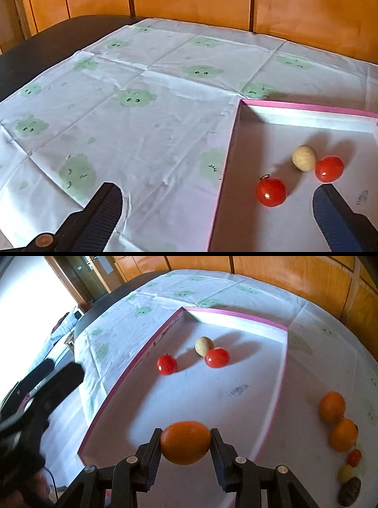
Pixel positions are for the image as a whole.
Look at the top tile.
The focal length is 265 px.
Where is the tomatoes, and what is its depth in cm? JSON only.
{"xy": [271, 192], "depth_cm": 21.9}
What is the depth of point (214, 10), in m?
0.606
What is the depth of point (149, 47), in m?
0.513
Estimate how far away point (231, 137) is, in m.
0.268
